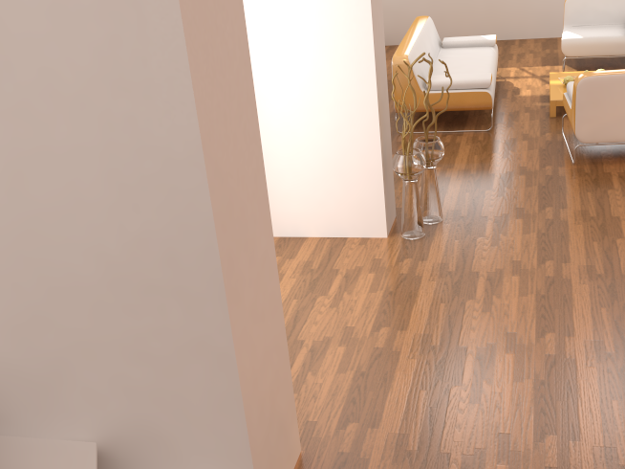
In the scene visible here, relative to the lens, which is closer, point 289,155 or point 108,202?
point 108,202

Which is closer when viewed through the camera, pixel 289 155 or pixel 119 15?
pixel 119 15

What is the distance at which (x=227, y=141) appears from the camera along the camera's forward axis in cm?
259

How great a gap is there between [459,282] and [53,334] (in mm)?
2441

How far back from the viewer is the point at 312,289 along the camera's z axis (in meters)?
4.71

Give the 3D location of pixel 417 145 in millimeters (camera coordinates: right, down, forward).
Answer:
(643, -542, 5198)

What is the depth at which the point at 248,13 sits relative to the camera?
16.1 ft

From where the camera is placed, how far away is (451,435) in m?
3.39

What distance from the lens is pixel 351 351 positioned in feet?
13.3

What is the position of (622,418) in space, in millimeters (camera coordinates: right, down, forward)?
(1248, 740, 3375)

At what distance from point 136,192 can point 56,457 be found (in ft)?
3.39

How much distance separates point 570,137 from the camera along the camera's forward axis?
22.0ft

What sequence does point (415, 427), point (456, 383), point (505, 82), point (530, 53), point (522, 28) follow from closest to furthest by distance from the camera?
1. point (415, 427)
2. point (456, 383)
3. point (505, 82)
4. point (530, 53)
5. point (522, 28)

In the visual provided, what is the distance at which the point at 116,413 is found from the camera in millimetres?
2887

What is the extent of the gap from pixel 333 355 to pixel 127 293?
5.19ft

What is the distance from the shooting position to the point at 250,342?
281 cm

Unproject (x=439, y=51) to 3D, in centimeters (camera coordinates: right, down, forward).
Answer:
(126, -182, 841)

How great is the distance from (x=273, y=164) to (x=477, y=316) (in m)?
1.68

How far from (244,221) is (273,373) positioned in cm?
63

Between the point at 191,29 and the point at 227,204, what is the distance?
1.79 ft

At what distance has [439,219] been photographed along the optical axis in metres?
5.38

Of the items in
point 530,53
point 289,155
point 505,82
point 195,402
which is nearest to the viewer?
point 195,402
